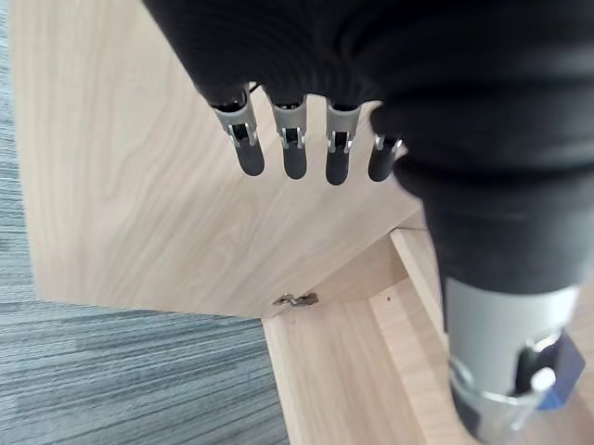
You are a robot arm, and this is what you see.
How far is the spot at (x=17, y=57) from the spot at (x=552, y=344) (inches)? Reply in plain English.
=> The estimated distance from the spot at (x=552, y=344) to the spot at (x=17, y=57) is 11.0 inches.
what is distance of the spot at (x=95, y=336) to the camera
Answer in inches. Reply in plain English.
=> The spot at (x=95, y=336) appears at a camera distance of 17.8 inches.
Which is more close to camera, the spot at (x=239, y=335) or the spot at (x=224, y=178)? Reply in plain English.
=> For the spot at (x=239, y=335) versus the spot at (x=224, y=178), closer to the camera is the spot at (x=224, y=178).
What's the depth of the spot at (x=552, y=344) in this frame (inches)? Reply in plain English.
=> The spot at (x=552, y=344) has a depth from the camera of 2.5 inches.
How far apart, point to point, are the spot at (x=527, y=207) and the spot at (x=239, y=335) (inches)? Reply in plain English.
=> Straight-line distance, the spot at (x=527, y=207) to the spot at (x=239, y=335): 23.3 inches.
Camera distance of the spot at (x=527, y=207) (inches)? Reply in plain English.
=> The camera's distance to the spot at (x=527, y=207) comes out to 1.9 inches.
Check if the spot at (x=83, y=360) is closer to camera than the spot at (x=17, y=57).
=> Nope.
